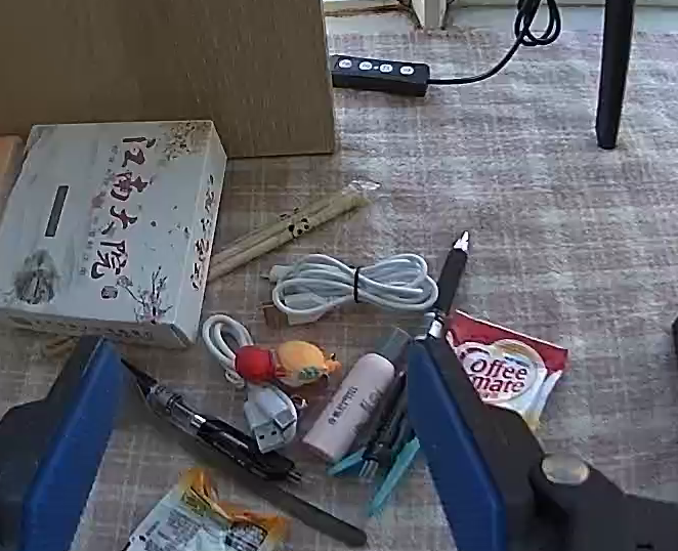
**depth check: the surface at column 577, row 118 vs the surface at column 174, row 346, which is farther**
The surface at column 577, row 118

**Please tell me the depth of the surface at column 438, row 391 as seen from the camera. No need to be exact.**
About 10 centimetres

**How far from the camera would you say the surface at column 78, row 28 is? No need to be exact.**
About 32 centimetres

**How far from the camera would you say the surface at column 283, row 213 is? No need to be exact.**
About 36 centimetres

